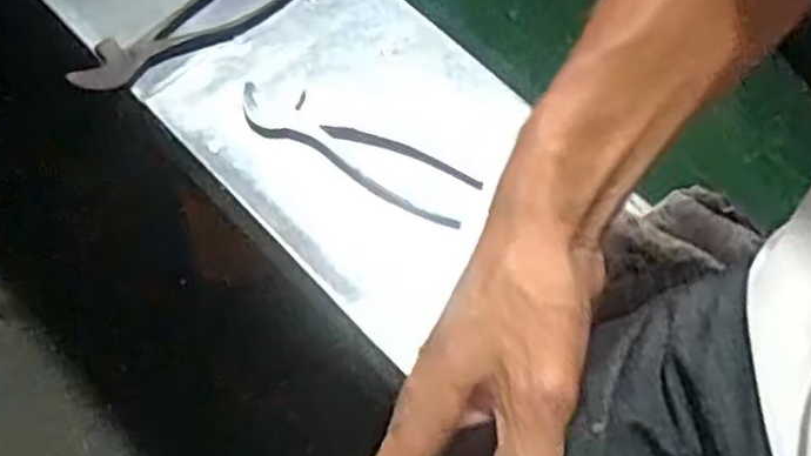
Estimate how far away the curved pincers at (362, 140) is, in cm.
69.1
